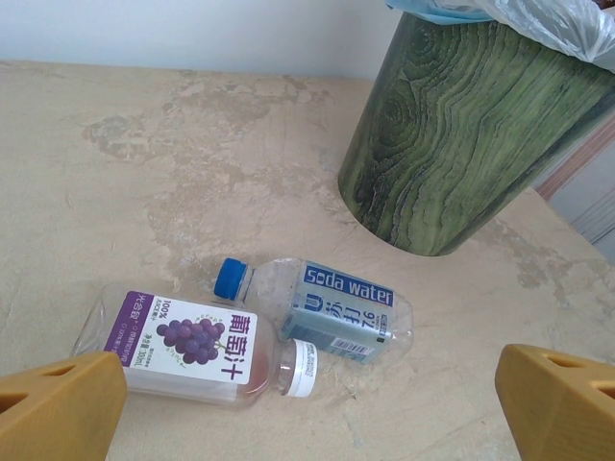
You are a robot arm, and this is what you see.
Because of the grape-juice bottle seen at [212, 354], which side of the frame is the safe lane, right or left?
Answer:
right
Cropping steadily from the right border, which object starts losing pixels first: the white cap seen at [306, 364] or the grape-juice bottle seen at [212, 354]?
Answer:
the white cap
